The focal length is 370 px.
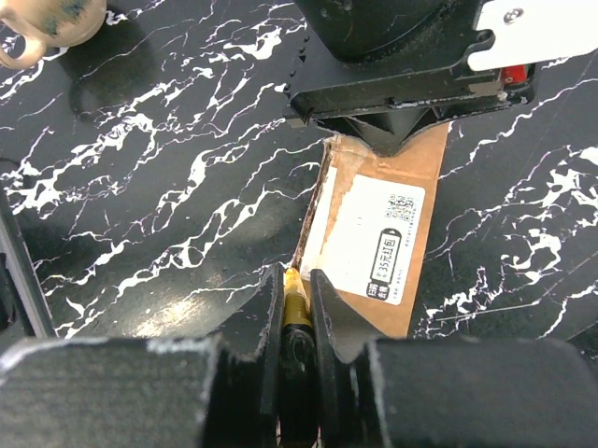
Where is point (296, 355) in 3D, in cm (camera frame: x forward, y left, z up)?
(9.9, 0.2, -3.4)

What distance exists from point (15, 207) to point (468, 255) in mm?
414

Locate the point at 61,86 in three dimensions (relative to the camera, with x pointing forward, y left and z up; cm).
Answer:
(37.6, 25.1, 14.7)

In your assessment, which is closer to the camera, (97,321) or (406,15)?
(406,15)

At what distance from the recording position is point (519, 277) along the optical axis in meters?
0.28

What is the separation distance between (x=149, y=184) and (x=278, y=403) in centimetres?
29.0

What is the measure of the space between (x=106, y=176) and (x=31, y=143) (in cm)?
9.7

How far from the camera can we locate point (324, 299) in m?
0.10

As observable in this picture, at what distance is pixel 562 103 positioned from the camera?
305 mm

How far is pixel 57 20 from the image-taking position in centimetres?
33.1

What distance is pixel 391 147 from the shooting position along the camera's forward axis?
8.53 inches

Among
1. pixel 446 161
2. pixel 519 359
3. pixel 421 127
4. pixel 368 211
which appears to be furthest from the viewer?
pixel 446 161

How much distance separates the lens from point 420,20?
12.0cm

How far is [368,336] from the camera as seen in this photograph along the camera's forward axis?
80 mm

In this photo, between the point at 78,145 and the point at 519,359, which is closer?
the point at 519,359

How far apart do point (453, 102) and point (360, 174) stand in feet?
0.35

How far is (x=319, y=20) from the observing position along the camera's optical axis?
0.415 ft
